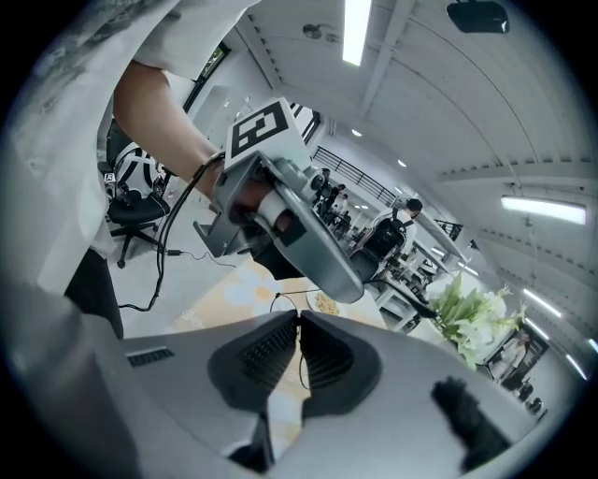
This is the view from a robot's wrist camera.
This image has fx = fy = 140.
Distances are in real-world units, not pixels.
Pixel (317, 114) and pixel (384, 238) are 18.6 feet apart.
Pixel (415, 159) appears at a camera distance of 6.6 feet.
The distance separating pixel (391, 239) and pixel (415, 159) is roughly 7.0 feet.
